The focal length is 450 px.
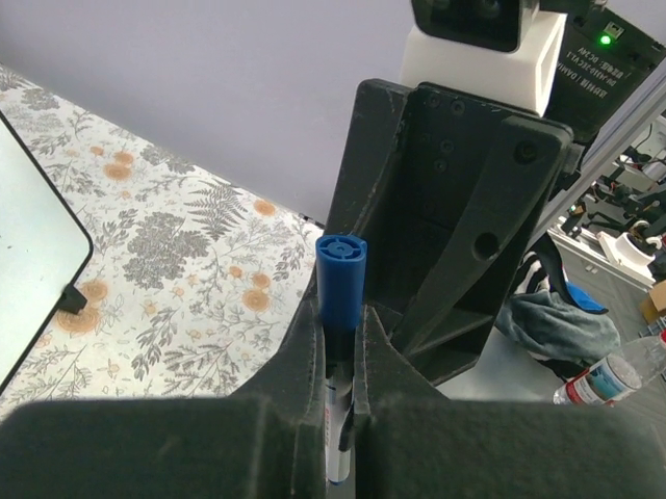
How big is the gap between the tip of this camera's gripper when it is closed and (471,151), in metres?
0.076

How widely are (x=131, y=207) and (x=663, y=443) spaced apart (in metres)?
2.681

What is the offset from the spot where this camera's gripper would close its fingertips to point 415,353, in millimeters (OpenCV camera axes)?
(25, 15, 3)

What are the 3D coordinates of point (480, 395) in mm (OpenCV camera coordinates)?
(233, 231, 692)

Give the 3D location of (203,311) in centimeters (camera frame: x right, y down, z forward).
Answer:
(-16.8, 8.1, 58.9)

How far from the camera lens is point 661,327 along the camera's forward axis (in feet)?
9.550

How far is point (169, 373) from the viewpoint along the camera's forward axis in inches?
20.00

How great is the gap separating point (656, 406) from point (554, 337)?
2247mm

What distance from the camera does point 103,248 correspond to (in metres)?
0.592

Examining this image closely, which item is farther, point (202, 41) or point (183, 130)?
point (183, 130)

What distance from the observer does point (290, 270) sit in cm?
71.3

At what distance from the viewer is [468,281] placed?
5.78 inches

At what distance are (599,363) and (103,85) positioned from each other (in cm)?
97.6

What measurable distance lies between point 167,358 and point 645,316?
358.1cm

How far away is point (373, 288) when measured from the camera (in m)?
0.196

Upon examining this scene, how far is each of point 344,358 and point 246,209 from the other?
703 mm

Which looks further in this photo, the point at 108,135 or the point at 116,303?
the point at 108,135

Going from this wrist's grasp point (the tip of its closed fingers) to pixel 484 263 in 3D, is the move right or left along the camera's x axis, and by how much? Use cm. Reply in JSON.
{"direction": "right", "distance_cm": 4.6}

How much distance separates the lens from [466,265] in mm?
147

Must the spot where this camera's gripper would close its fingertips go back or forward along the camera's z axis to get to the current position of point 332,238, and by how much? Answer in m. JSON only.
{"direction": "back", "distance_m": 0.034}

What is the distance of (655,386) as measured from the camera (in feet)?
8.288

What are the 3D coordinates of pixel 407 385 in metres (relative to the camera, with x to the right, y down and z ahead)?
(0.013, 0.024, 0.080)

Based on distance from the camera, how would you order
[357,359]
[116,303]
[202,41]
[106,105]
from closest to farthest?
1. [357,359]
2. [116,303]
3. [202,41]
4. [106,105]

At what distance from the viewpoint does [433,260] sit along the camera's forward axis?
18.6 cm

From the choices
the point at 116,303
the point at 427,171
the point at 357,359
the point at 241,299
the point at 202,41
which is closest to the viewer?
the point at 357,359

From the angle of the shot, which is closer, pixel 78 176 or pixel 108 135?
pixel 78 176

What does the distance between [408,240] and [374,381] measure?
115 mm
